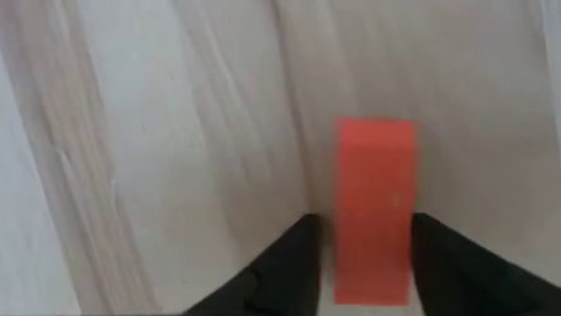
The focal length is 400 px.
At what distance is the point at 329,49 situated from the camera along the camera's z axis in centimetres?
9.3

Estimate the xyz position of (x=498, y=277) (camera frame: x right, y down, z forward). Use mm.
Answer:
(38, 21, 65)

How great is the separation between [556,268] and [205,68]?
102 mm

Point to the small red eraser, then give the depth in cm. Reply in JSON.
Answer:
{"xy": [372, 209], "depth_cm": 9.2}

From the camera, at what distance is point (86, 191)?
10.5 centimetres

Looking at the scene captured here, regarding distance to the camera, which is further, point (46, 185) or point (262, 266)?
point (46, 185)

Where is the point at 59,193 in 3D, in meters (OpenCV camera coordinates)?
(-0.054, 0.009, 0.105)

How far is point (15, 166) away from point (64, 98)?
22 mm

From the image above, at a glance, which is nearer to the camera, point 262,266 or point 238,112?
point 262,266

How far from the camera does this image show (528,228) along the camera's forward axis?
95mm

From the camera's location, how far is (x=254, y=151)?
99 mm

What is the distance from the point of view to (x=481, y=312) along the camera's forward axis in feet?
0.208

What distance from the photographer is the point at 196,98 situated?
0.323 feet

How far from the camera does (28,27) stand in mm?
100

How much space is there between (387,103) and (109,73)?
67 millimetres

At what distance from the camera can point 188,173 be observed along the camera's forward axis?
101mm
